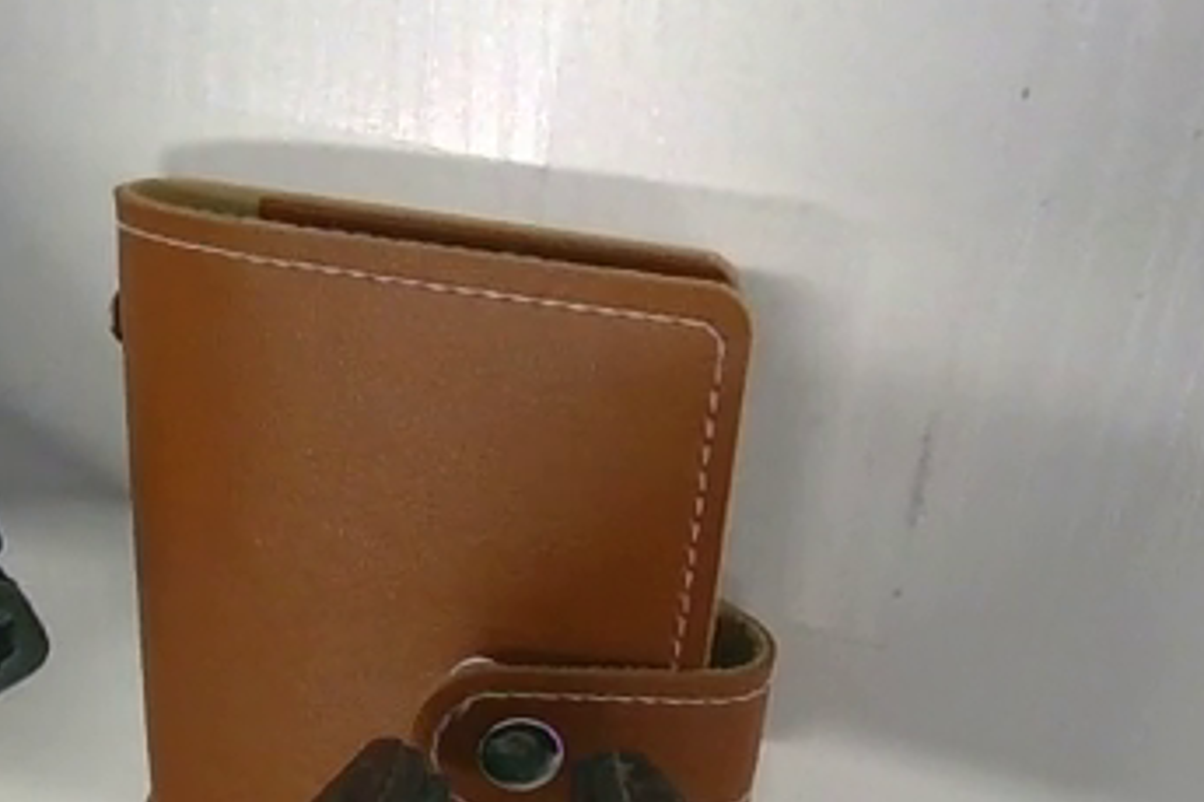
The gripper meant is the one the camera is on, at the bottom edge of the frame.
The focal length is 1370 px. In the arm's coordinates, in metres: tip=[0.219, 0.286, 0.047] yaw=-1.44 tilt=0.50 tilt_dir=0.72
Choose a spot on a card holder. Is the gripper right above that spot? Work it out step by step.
Card holder: at (439, 439)
Spot straight below the gripper: (538, 731)
Gap right in the image ≈ -0.012 m
Gap up in the image ≈ 0.033 m
Image right, in the arm's axes = (cos(yaw), sin(yaw)) = (cos(-1.44), sin(-1.44)) = (0.130, -0.991)
Image up, in the arm's axes = (-sin(yaw), cos(yaw)) = (0.991, 0.130)
Move = gap right · image right + gap up · image up = -0.012 · (0.130, -0.991) + 0.033 · (0.991, 0.130) = (0.031, 0.016) m
New position = tip + move = (0.219, 0.286) + (0.031, 0.016) = (0.250, 0.302) m
Length of the move = √(0.031² + 0.016²) = 0.035 m
Lined up (within 0.02 m)? 0.035 ≥ 0.02, so no
